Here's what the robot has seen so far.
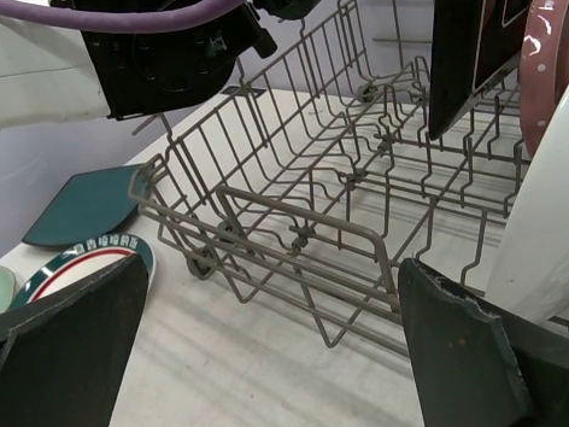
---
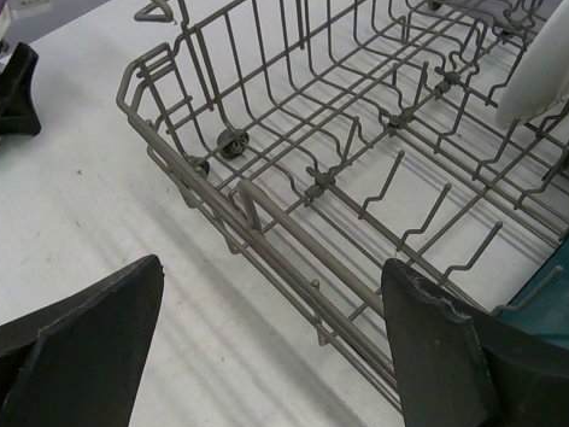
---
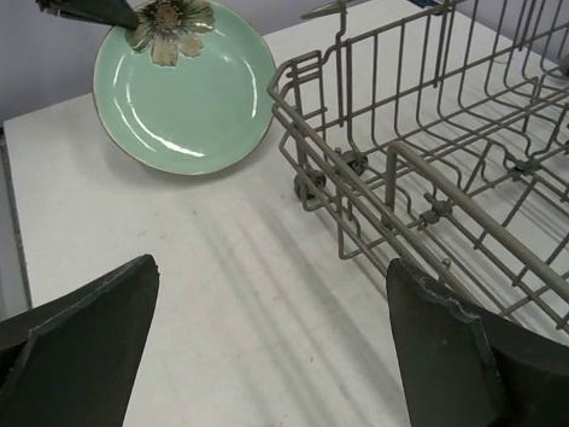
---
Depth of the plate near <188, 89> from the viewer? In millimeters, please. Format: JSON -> {"answer_mm": 541}
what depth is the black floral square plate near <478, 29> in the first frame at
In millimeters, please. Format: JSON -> {"answer_mm": 351}
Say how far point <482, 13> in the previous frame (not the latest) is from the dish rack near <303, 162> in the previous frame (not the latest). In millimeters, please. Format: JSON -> {"answer_mm": 299}
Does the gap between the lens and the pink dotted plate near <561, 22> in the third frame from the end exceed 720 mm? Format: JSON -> {"answer": false}
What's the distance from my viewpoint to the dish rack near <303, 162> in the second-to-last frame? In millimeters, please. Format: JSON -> {"answer_mm": 484}
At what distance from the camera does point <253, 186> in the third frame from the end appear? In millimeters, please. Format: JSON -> {"answer_mm": 687}
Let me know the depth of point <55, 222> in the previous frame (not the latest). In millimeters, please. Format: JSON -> {"answer_mm": 482}
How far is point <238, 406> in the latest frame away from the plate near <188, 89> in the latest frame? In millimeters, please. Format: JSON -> {"answer_mm": 349}
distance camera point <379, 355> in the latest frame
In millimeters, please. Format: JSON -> {"answer_mm": 379}
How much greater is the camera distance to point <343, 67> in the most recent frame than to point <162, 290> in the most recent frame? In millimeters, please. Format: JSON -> {"answer_mm": 228}
